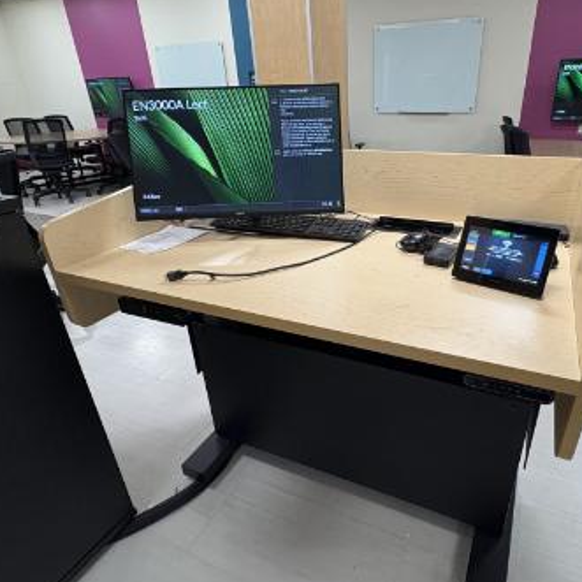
Input: Estimate the camera's range to the wooden desk top at pixel x=385, y=276. A rough figure will do.
Output: Roughly 4 ft
Input: From the camera, how far is the large computer monitor at pixel x=236, y=150? A rough figure will do.
Output: Roughly 4 ft
Input: Estimate how far the black keyboard at pixel x=298, y=227 lies from the wooden desk top at pixel x=385, y=276 in the physical scene. A rough figure will do.
Output: Roughly 1 ft
Input: Compared with the paper on counter, is the black cable at pixel x=264, y=271 closer to the camera? (yes/no)
Output: Yes
Input: Could you estimate how far the black keyboard is from the camera? A rough figure will do.
Output: Roughly 4 ft
Input: Going by depth from the camera, is the surface at x=69, y=456 the nearer one relative to the surface at x=271, y=39? (yes/no)
Output: Yes
Input: At what distance from the camera does the surface at x=315, y=143 appear? A rough figure will do.
Output: Roughly 4 ft
Input: the depth at the surface at x=530, y=538? A rough figure will do.
Output: Roughly 4 ft
